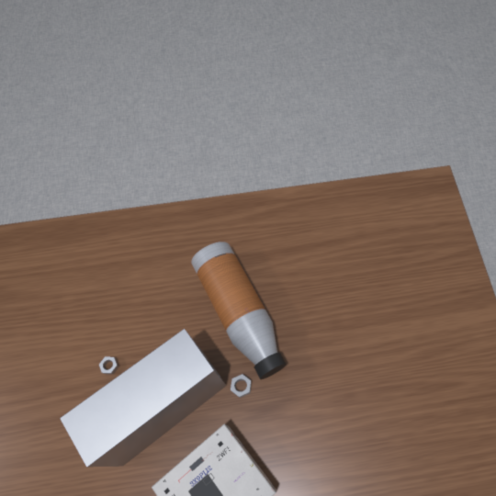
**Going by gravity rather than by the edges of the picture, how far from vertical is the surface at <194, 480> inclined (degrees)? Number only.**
90

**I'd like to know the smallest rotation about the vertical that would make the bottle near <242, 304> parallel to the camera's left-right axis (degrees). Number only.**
63

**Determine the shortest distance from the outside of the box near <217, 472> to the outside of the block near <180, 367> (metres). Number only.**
0.034

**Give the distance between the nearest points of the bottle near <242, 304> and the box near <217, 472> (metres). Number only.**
0.052

